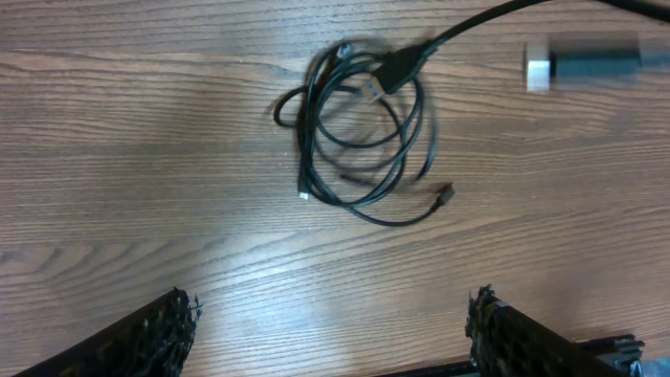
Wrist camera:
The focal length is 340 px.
### Camera-to-surface at (408,51) range?
Approximately 12.2 in.

### which is deeper the silver-tipped plug at pixel (586,67) or the surface at (28,207)
The silver-tipped plug at pixel (586,67).

### Which is farther from the spot the photo was taken from, the surface at (213,56) or the surface at (299,168)?
The surface at (299,168).

